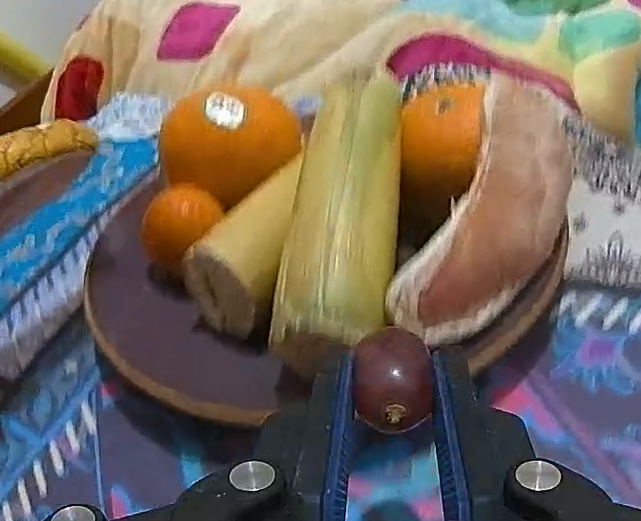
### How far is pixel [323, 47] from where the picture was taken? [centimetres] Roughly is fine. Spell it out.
fifty-one centimetres

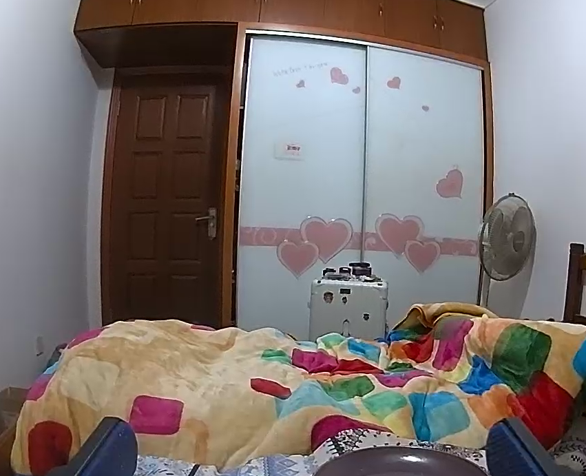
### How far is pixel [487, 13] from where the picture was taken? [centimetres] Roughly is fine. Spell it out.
two hundred thirty-four centimetres

